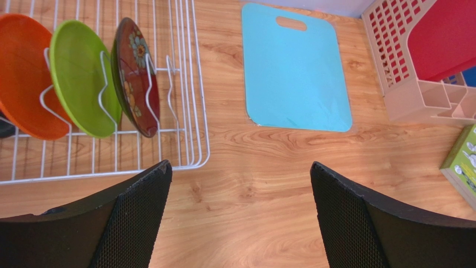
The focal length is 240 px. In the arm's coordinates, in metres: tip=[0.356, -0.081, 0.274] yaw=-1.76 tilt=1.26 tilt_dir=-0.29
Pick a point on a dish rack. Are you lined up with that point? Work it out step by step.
Dish rack: pixel (187, 112)
Going straight down, the gripper lands at: (192, 204)
Error right in the image ~ -0.023 m
Error up in the image ~ 0.157 m
Image right, in the arm's axes = (cos(yaw), sin(yaw)) = (cos(-1.76), sin(-1.76)) = (-0.188, -0.982)
Image up, in the arm's axes = (-sin(yaw), cos(yaw)) = (0.982, -0.188)
Move = error right * image right + error up * image up = -0.023 * (-0.188, -0.982) + 0.157 * (0.982, -0.188) = (0.158, -0.007) m
New position = tip + move = (0.356, -0.081) + (0.158, -0.007) = (0.514, -0.088) m
Distance to move = sqrt(0.158**2 + (-0.007)**2) = 0.158 m
Lined up (within 0.02 m)? 0.158 >= 0.02, so no
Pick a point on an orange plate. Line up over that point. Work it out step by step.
Orange plate: pixel (25, 72)
Going straight down, the gripper lands at: (192, 204)
Error right in the image ~ -0.211 m
Error up in the image ~ 0.125 m
Image right, in the arm's axes = (cos(yaw), sin(yaw)) = (cos(-1.76), sin(-1.76)) = (-0.188, -0.982)
Image up, in the arm's axes = (-sin(yaw), cos(yaw)) = (0.982, -0.188)
Move = error right * image right + error up * image up = -0.211 * (-0.188, -0.982) + 0.125 * (0.982, -0.188) = (0.162, 0.184) m
New position = tip + move = (0.356, -0.081) + (0.162, 0.184) = (0.518, 0.103) m
Distance to move = sqrt(0.162**2 + 0.184**2) = 0.245 m
Lined up already (within 0.02 m)? 0.245 >= 0.02, so no
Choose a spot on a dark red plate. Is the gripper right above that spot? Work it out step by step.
Dark red plate: pixel (137, 75)
Going straight down, the gripper lands at: (192, 204)
Error right in the image ~ -0.097 m
Error up in the image ~ 0.150 m
Image right, in the arm's axes = (cos(yaw), sin(yaw)) = (cos(-1.76), sin(-1.76)) = (-0.188, -0.982)
Image up, in the arm's axes = (-sin(yaw), cos(yaw)) = (0.982, -0.188)
Move = error right * image right + error up * image up = -0.097 * (-0.188, -0.982) + 0.150 * (0.982, -0.188) = (0.166, 0.067) m
New position = tip + move = (0.356, -0.081) + (0.166, 0.067) = (0.522, -0.014) m
Distance to move = sqrt(0.166**2 + 0.067**2) = 0.179 m
Lined up (within 0.02 m)? 0.179 >= 0.02, so no
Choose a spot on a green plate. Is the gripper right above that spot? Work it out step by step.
Green plate: pixel (81, 78)
Going straight down, the gripper lands at: (192, 204)
Error right in the image ~ -0.158 m
Error up in the image ~ 0.133 m
Image right, in the arm's axes = (cos(yaw), sin(yaw)) = (cos(-1.76), sin(-1.76)) = (-0.188, -0.982)
Image up, in the arm's axes = (-sin(yaw), cos(yaw)) = (0.982, -0.188)
Move = error right * image right + error up * image up = -0.158 * (-0.188, -0.982) + 0.133 * (0.982, -0.188) = (0.160, 0.130) m
New position = tip + move = (0.356, -0.081) + (0.160, 0.130) = (0.516, 0.049) m
Distance to move = sqrt(0.160**2 + 0.130**2) = 0.206 m
Lined up (within 0.02 m)? 0.206 >= 0.02, so no
